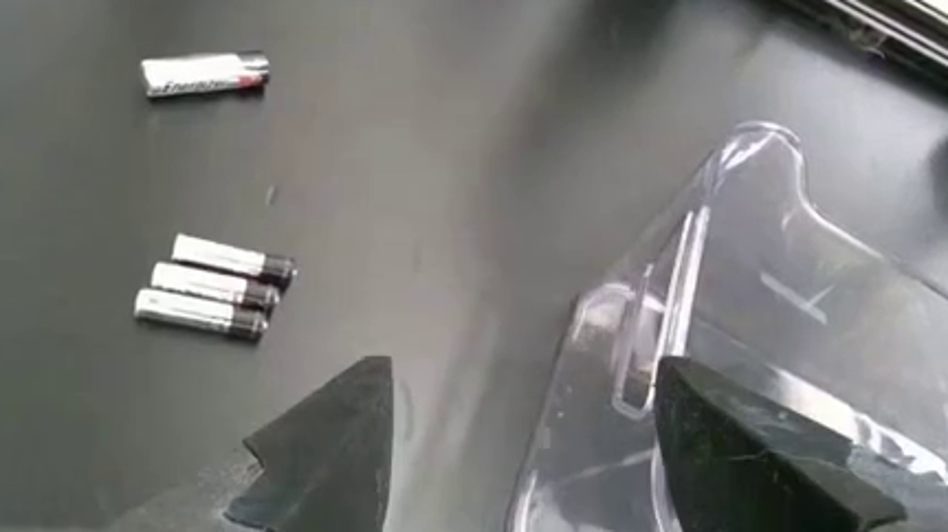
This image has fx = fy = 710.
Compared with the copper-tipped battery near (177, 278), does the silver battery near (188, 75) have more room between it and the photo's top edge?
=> no
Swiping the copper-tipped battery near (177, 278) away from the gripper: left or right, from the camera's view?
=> left
